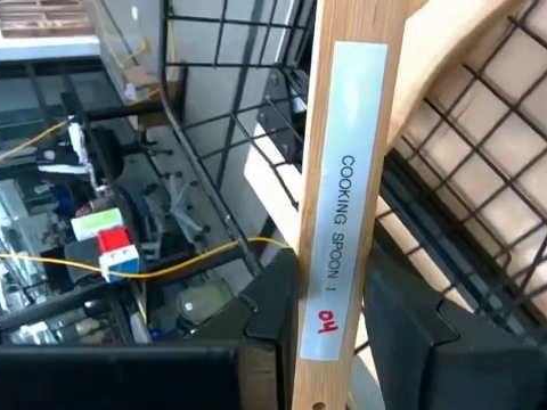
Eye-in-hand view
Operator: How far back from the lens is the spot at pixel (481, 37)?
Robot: 6.8 inches
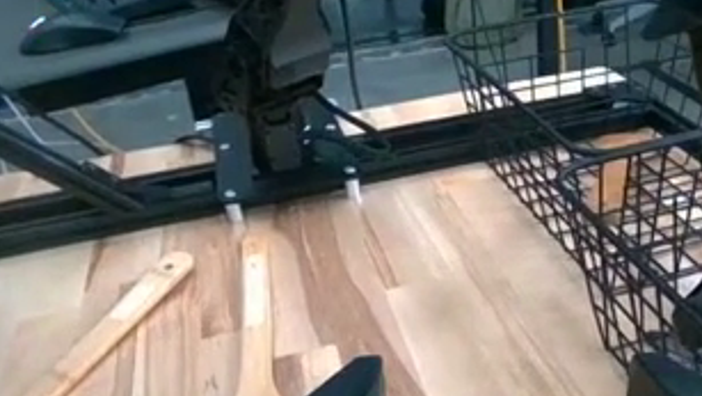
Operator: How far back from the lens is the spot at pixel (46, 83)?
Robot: 36.3 inches
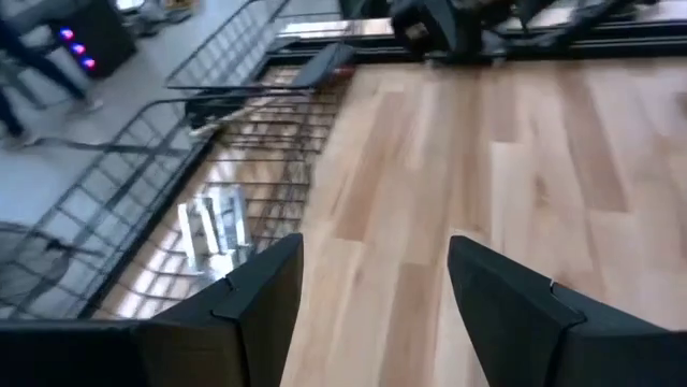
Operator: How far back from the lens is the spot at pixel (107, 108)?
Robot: 101.1 inches
